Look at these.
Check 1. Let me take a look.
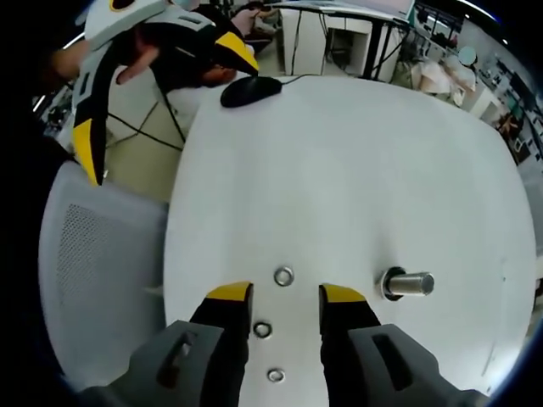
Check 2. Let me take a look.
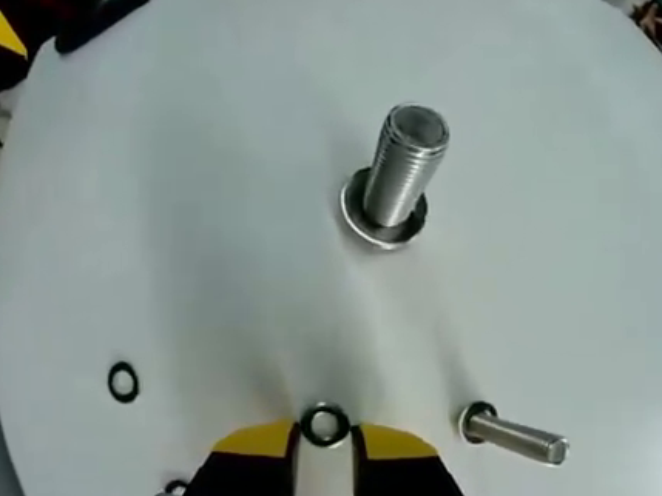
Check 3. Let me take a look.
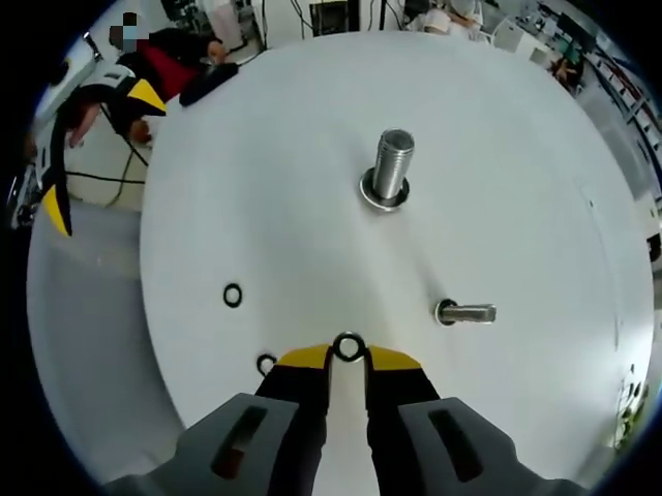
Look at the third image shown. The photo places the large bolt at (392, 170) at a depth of 115 millimeters.
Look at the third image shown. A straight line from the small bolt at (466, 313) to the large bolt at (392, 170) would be 88 millimeters long.
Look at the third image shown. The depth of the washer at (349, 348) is 125 millimeters.
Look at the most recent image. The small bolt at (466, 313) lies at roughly 99 millimeters from the camera.
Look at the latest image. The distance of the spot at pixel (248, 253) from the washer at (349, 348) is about 100 millimeters.
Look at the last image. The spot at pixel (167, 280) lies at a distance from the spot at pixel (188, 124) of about 214 millimeters.
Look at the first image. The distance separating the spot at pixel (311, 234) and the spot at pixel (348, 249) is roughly 41 millimeters.
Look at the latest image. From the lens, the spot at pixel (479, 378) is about 121 millimeters away.
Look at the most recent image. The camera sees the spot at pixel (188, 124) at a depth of 210 millimeters.
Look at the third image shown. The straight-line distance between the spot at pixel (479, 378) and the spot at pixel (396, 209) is 149 millimeters.
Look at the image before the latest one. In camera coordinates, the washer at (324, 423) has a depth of 114 millimeters.
